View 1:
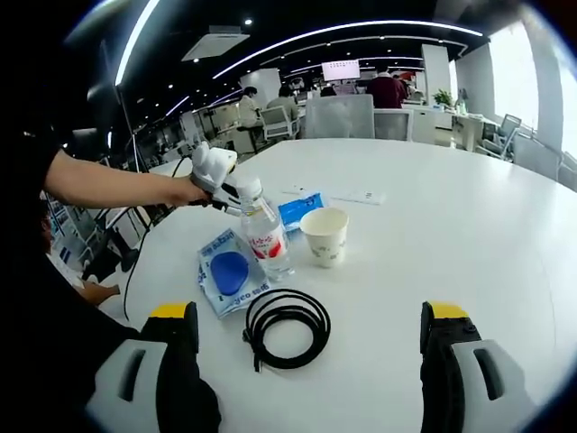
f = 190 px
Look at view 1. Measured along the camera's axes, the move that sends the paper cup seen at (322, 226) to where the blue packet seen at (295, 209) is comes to 2 inches to the left, 1 inch up and 5 inches forward.
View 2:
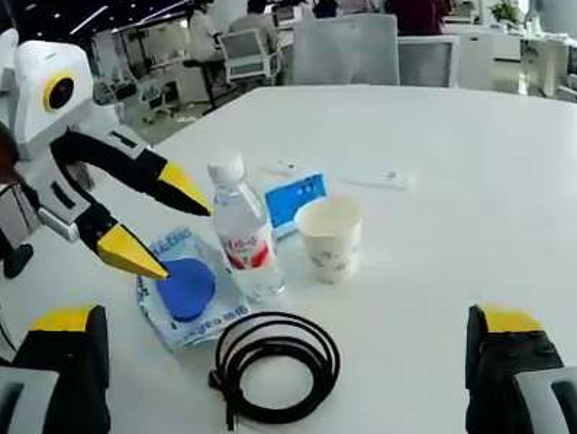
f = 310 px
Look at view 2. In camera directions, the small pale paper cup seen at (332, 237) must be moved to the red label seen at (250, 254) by 3 inches to the left, 1 inch down and 0 inches back.
